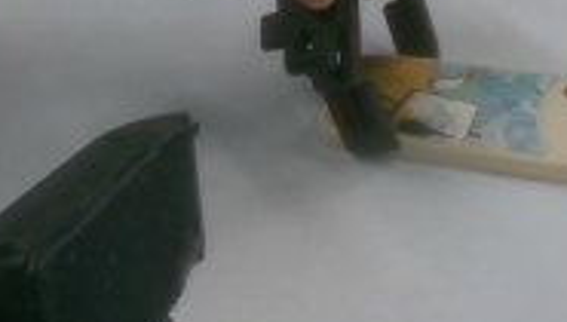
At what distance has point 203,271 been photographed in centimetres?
28.4

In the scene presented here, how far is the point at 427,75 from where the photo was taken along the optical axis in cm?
35.6

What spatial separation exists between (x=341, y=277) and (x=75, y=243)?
0.21 m

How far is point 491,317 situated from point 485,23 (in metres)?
0.24

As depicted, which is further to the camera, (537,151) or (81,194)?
(537,151)

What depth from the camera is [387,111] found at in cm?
33.5

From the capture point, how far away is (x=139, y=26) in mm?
466

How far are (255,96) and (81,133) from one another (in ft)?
0.29

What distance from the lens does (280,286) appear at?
27.2 centimetres

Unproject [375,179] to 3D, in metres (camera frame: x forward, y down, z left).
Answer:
(0.313, 0.009, -0.044)

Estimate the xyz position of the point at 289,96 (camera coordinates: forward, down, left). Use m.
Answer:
(0.376, -0.036, -0.005)

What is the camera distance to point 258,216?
0.30 metres

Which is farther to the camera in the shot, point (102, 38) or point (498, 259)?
point (102, 38)

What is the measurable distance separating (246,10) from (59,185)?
404 millimetres

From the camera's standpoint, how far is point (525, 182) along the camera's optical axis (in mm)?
296

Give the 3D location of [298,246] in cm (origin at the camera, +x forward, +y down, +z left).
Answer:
(28.7, 3.5, -0.8)

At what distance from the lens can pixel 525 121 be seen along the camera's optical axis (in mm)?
314

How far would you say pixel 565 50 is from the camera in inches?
15.02

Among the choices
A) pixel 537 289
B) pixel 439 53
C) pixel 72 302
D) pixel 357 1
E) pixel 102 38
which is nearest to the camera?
pixel 72 302

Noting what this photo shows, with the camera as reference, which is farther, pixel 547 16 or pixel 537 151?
pixel 547 16

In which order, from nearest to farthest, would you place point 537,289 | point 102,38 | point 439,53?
1. point 537,289
2. point 439,53
3. point 102,38

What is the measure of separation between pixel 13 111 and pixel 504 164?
265 mm

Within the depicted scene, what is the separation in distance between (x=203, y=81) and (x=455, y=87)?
0.481 ft
